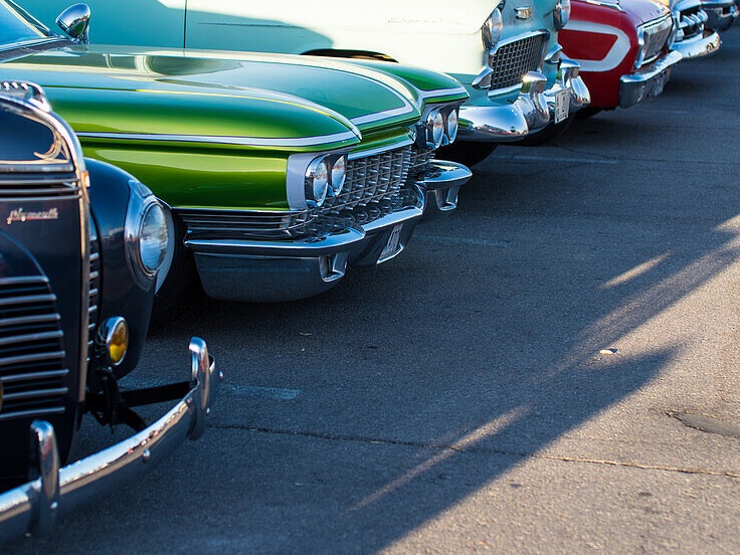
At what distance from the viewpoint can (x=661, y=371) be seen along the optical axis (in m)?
4.54

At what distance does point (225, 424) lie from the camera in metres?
3.96

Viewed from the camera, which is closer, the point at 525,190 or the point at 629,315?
the point at 629,315

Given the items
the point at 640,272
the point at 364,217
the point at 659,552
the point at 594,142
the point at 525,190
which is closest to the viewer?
the point at 659,552

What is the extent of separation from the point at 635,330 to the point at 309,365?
1468 mm

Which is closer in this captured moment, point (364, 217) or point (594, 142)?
point (364, 217)

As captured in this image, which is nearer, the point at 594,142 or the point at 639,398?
the point at 639,398

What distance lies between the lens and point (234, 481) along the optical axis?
3553mm

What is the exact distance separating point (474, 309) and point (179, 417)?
2379 mm

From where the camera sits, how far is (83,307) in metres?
2.96

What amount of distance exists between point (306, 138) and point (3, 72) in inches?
48.4

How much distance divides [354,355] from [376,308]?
0.63m

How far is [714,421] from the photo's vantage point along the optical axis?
4070 millimetres

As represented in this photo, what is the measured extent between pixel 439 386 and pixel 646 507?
108 cm

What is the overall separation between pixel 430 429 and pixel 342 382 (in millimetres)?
536

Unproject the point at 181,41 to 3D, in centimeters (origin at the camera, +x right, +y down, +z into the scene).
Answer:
(-110, -137, 668)

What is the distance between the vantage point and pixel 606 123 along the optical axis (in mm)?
10565

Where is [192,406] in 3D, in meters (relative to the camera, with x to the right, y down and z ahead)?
(-0.49, 0.36, 3.18)

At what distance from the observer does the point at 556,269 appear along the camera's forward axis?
19.4 ft

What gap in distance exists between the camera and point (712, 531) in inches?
130

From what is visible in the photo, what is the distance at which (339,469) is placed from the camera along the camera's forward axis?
11.9 feet

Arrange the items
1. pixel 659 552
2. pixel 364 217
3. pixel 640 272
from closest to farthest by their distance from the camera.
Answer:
pixel 659 552, pixel 364 217, pixel 640 272

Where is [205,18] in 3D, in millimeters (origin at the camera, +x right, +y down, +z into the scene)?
(-947, -1492, 6610)
